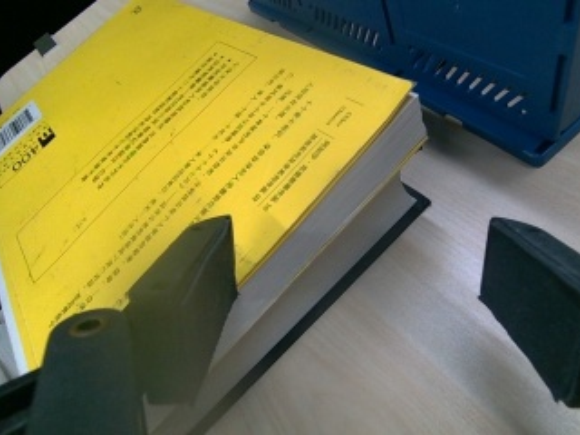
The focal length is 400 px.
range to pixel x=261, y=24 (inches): 11
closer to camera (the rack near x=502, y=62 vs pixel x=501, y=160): rack near x=502, y=62
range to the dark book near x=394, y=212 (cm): 16
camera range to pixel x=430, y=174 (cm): 17
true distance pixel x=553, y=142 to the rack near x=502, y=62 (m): 0.04
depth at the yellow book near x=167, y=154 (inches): 6
